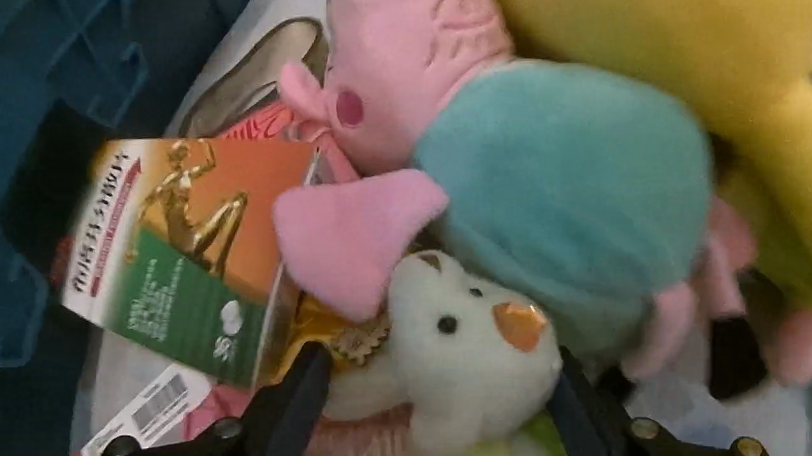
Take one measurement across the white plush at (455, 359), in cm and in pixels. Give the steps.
Real span: about 4.8 cm
Opposite edges: (412, 441), (495, 284)
Span in the image = sqrt((495 - 412)^2 + (441 - 284)^2) = 178 px
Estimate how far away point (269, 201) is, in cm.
11.8
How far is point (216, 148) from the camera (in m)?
0.129
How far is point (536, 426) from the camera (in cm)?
10.1
